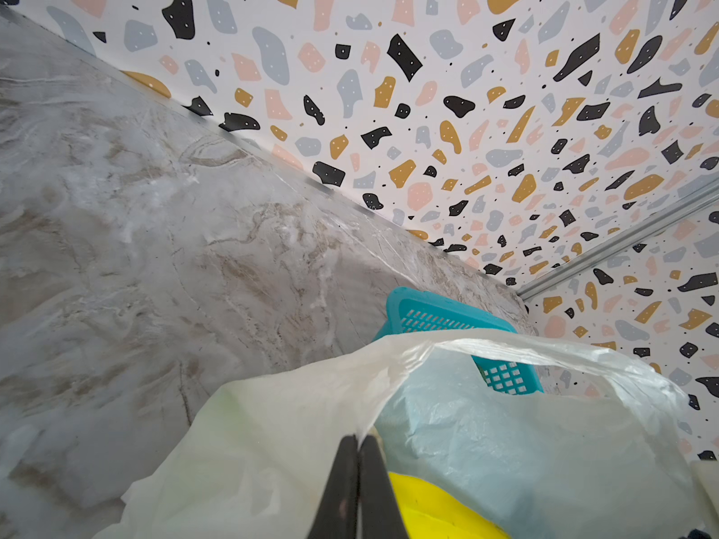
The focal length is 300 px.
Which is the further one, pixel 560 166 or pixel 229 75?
pixel 560 166

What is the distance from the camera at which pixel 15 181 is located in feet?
0.802

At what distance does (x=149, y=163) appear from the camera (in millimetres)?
326

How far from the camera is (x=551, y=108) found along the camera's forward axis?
47.6 centimetres

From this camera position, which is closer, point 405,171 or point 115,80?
point 115,80

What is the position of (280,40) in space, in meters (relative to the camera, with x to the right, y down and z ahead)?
(-0.095, -0.257, 0.378)

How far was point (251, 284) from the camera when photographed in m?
0.328

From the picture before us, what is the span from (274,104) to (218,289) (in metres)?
0.268

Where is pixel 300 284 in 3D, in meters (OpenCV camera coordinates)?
(-0.072, 0.019, 0.370)

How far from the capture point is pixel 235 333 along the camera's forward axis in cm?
29.1

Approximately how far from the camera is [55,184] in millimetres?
261

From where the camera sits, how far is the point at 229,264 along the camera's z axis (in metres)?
0.324

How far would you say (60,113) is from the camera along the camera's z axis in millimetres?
294

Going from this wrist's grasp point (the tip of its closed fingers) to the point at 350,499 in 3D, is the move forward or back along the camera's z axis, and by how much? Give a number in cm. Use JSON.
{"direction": "back", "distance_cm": 2.4}

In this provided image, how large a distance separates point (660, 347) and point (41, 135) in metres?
1.024

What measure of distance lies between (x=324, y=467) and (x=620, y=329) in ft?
2.778

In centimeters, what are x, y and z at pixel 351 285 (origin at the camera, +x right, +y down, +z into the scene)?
(-1.1, 2.3, 42.5)

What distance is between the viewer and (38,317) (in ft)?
0.694

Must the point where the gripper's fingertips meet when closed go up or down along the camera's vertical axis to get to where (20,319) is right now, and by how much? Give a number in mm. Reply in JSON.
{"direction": "up", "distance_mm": 24}

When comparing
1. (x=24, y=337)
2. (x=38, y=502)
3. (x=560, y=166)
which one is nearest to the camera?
(x=38, y=502)

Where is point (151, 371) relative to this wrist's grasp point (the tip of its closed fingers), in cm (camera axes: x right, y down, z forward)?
(-16.3, 1.9, 14.3)

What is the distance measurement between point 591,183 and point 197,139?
686 mm

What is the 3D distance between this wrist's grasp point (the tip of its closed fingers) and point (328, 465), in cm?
3.4

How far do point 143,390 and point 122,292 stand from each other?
0.078 meters

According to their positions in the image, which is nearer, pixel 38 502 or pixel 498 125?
pixel 38 502

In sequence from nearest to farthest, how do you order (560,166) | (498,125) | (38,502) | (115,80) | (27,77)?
(38,502) < (27,77) < (115,80) < (498,125) < (560,166)
